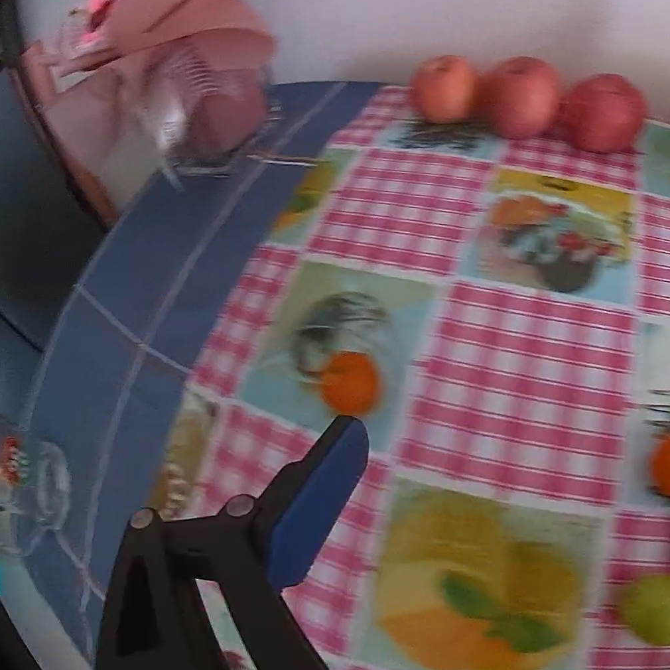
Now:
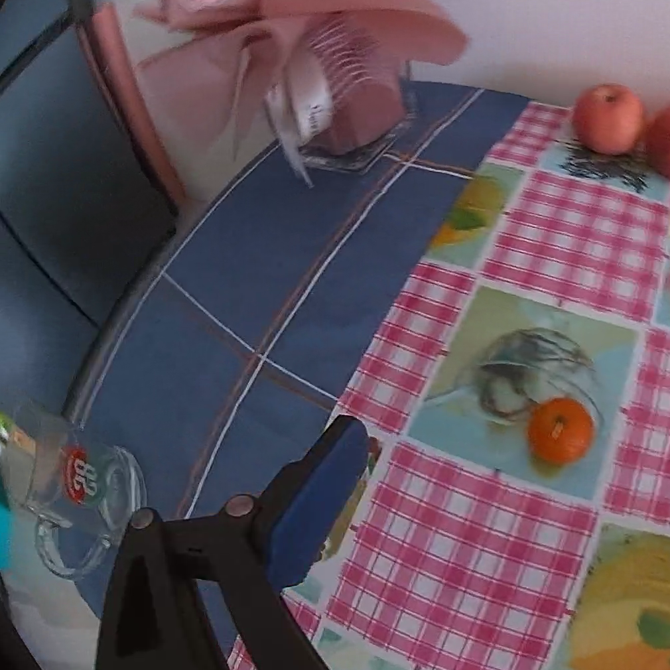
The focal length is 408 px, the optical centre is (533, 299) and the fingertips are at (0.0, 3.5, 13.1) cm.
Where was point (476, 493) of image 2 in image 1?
[287, 448]
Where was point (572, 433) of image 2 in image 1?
[348, 383]
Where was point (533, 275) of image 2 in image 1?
[350, 244]
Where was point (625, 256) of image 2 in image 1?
[438, 215]
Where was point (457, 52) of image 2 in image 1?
[265, 53]
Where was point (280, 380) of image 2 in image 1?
[153, 362]
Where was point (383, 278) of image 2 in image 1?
[231, 264]
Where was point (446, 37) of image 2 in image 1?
[261, 44]
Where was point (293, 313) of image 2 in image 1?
[167, 304]
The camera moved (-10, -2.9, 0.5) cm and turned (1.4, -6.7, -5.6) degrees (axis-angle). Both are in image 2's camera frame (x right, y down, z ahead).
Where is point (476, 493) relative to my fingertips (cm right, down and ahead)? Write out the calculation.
In image 1: (287, 448)
Lens distortion: too large to triangulate
Estimated depth ~ 20.9 cm
Right of the camera ~ -3.2 cm
Down from the camera ~ 10.9 cm
Offset = (right, down, depth) - fingertips = (-3.2, 10.9, 20.9) - (0.0, 3.5, 13.1) = (-3.2, 7.4, 7.8) cm
Is that point where the fingertips would close? no
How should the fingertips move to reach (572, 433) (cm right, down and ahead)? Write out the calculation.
In image 1: (348, 383)
Lens distortion: too large to triangulate
Estimated depth ~ 20.6 cm
Right of the camera ~ 2.0 cm
Down from the camera ~ 7.1 cm
Offset = (right, down, depth) - fingertips = (2.0, 7.1, 20.6) - (0.0, 3.5, 13.1) = (2.0, 3.6, 7.5) cm
Is that point where the fingertips would close? no
